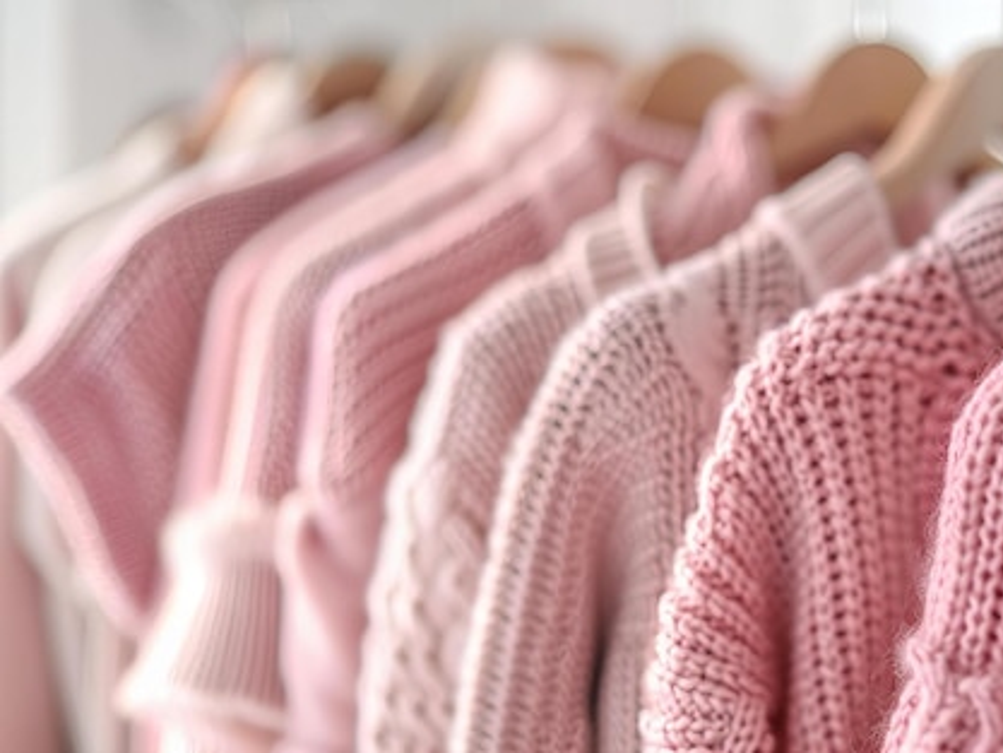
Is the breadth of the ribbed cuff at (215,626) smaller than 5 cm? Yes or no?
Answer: No
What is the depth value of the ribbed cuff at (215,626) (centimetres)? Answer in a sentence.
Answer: The ribbed cuff at (215,626) sits 210.1 cm from the camera.
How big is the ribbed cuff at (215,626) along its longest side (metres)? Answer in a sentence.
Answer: Based on the photo, the length of the ribbed cuff at (215,626) is estimated at 0.193 m.
